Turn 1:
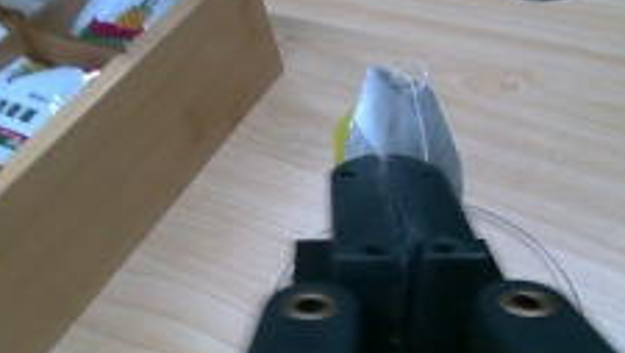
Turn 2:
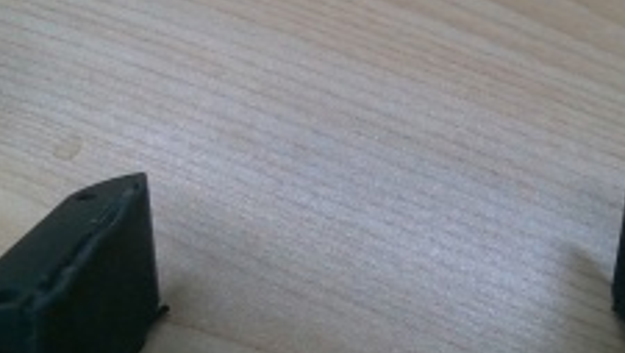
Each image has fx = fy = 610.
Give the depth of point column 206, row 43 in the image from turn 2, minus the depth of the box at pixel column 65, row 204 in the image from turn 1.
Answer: -0.112 metres
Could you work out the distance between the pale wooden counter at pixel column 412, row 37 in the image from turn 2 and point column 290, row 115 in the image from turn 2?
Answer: approx. 0.032 metres
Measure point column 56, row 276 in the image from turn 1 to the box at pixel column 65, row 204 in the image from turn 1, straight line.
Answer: approx. 0.031 metres
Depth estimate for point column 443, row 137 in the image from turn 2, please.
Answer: approx. 0.116 metres
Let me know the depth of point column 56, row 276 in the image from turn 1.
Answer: approx. 0.248 metres
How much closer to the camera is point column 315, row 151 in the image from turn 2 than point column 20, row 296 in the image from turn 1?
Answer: 0.120 metres
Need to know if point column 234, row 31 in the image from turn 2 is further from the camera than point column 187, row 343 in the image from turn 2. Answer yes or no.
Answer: yes
